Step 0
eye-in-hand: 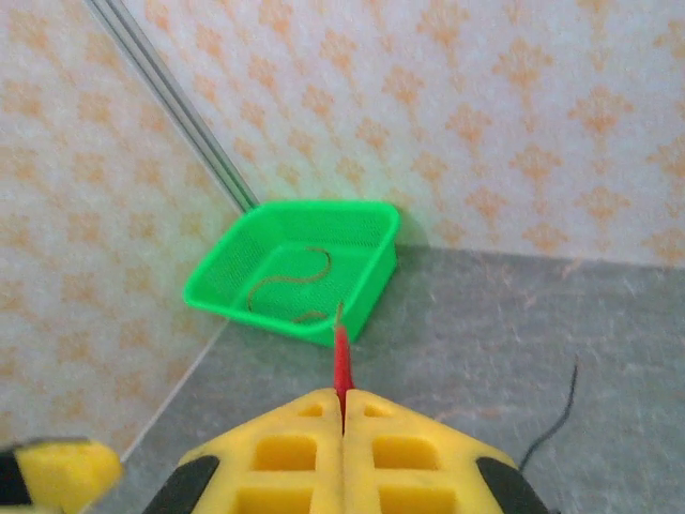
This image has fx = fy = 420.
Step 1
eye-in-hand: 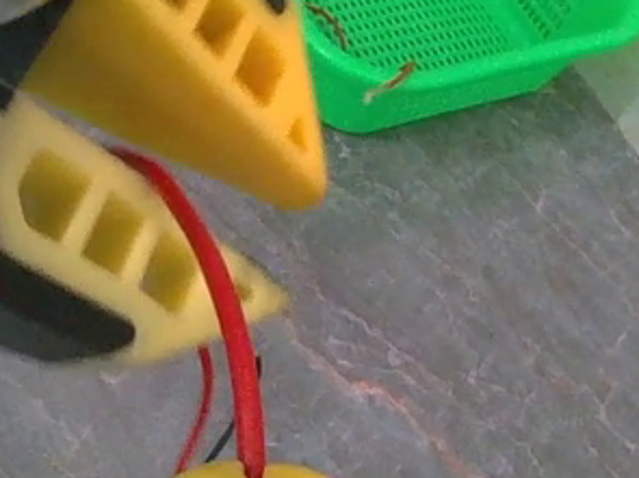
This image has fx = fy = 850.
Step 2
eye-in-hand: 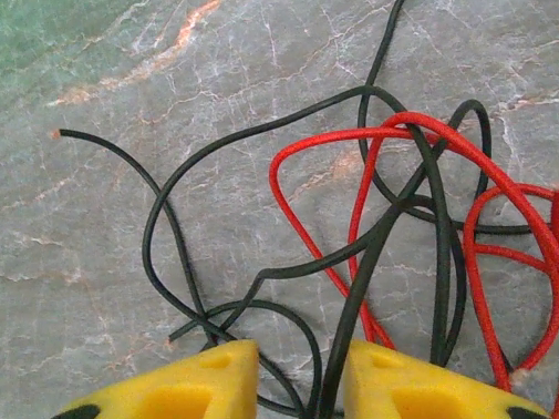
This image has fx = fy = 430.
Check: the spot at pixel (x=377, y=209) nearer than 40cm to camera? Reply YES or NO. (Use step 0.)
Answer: NO.
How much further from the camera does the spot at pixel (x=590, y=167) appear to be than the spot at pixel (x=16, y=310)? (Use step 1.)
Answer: Relative to the camera, the spot at pixel (x=590, y=167) is deeper than the spot at pixel (x=16, y=310) by 50.0cm.
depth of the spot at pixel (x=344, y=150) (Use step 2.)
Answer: The estimated depth of the spot at pixel (x=344, y=150) from the camera is 18.1cm.
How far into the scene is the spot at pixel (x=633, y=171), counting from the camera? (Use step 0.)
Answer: The depth of the spot at pixel (x=633, y=171) is 45.8cm.
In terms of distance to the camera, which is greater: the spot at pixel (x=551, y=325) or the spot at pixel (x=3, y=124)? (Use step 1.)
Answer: As for the spot at pixel (x=551, y=325) and the spot at pixel (x=3, y=124), the farther away is the spot at pixel (x=551, y=325).
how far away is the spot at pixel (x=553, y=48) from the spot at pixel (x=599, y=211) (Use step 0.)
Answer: From the spot at pixel (x=599, y=211) to the spot at pixel (x=553, y=48) it is 21.2cm.
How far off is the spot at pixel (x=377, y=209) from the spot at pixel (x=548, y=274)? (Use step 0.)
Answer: Measured in 3D, the distance from the spot at pixel (x=548, y=274) to the spot at pixel (x=377, y=209) is 27.4cm.
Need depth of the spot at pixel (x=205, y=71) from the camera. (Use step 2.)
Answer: Judging by eye, the spot at pixel (x=205, y=71) is 21.4cm from the camera.
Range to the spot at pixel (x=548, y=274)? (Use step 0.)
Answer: In camera coordinates, the spot at pixel (x=548, y=274) has a depth of 58.0cm.
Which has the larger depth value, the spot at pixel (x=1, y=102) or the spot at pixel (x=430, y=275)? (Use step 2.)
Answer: Of the spot at pixel (x=1, y=102) and the spot at pixel (x=430, y=275), the camera is farther from the spot at pixel (x=1, y=102).
